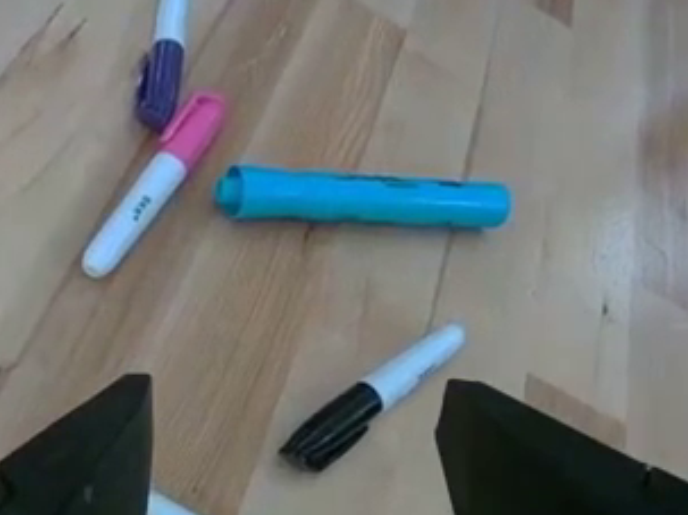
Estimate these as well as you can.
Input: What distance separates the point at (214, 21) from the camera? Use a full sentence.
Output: From the viewpoint of this photo, the point at (214, 21) is 0.302 m away.
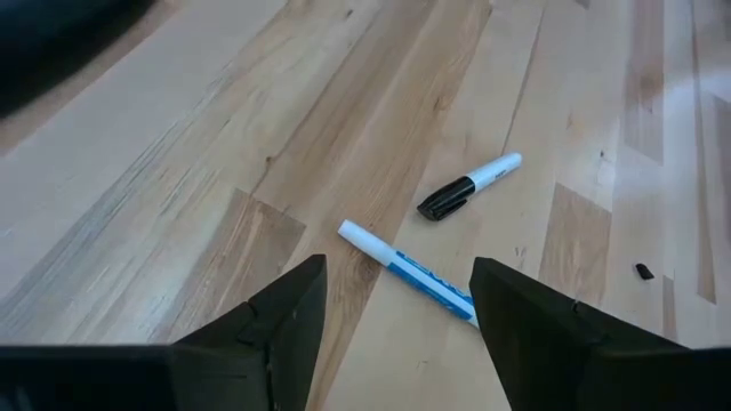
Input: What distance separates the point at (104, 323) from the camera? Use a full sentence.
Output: From the viewpoint of this photo, the point at (104, 323) is 0.147 m away.
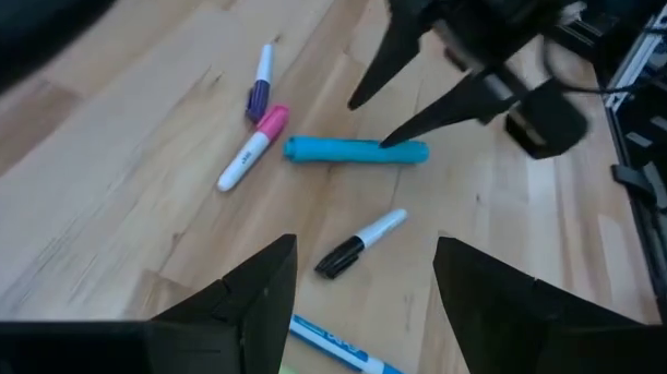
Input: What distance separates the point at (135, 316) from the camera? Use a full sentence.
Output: From the viewpoint of this photo, the point at (135, 316) is 0.180 m away.
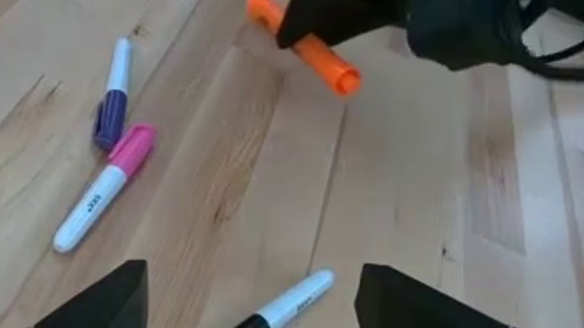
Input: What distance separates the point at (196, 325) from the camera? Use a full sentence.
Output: From the viewpoint of this photo, the point at (196, 325) is 0.234 m away.
